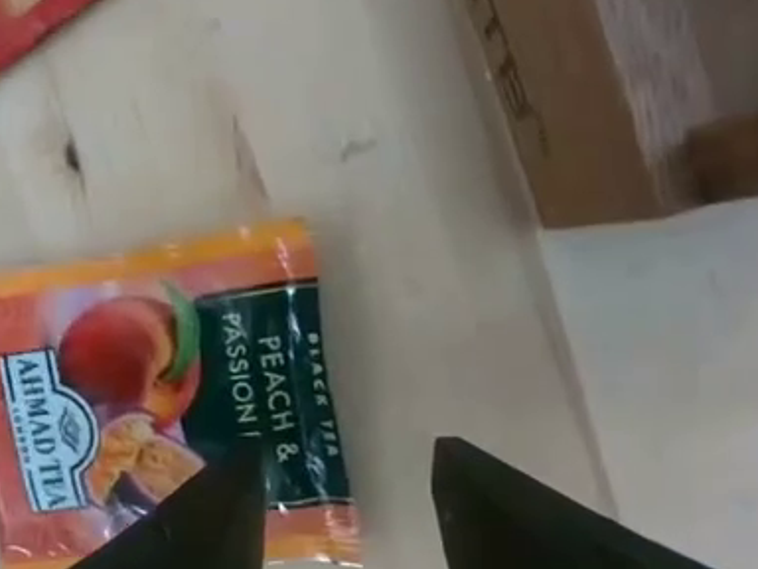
Operator: Was the camera aimed too far left to have the orange peach tea sachet at <143, 356> centred?
Robot: No
Operator: Turning the image 90 degrees clockwise, in which half would the orange peach tea sachet at <143, 356> land, top or bottom?
Robot: Top
